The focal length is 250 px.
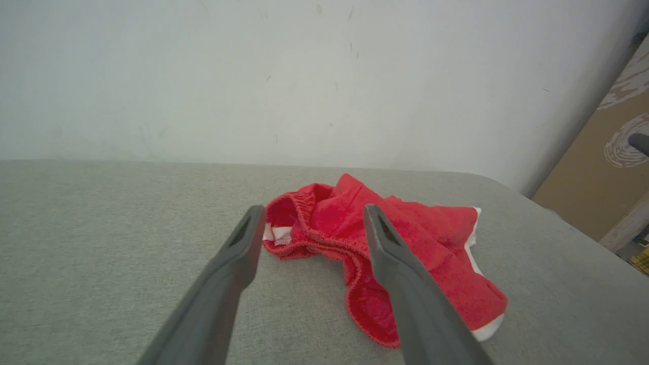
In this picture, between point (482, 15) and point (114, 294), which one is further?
point (482, 15)

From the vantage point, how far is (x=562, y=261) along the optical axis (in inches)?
14.43

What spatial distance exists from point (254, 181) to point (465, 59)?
0.578m

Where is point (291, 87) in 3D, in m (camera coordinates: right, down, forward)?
(-0.068, -0.225, 0.519)

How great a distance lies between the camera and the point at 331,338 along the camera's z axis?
188 mm

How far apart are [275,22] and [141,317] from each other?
49.3 centimetres

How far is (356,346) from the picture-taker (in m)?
0.188

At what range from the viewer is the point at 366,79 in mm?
548

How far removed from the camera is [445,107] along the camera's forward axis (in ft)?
2.088

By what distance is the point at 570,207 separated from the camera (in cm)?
79.8

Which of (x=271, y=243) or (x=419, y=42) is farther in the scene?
(x=419, y=42)

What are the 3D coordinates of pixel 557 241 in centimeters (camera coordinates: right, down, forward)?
(41.4, 8.2, 41.8)

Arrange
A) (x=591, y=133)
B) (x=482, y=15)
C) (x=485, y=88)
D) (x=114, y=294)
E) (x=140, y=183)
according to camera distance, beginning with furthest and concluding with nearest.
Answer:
(x=591, y=133), (x=485, y=88), (x=482, y=15), (x=140, y=183), (x=114, y=294)

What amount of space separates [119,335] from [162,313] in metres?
0.026

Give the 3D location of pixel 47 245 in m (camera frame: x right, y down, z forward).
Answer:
(-0.230, 0.042, 0.193)

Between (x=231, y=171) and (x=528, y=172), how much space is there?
1.021 meters

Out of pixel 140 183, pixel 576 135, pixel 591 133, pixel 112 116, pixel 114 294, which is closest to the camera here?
pixel 114 294

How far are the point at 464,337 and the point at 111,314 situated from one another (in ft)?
0.703

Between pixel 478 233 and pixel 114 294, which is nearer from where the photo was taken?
pixel 114 294

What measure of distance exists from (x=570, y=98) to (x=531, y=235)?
2.102ft

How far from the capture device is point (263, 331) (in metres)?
0.180

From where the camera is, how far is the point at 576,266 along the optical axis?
359 millimetres

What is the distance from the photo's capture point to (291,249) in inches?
9.14
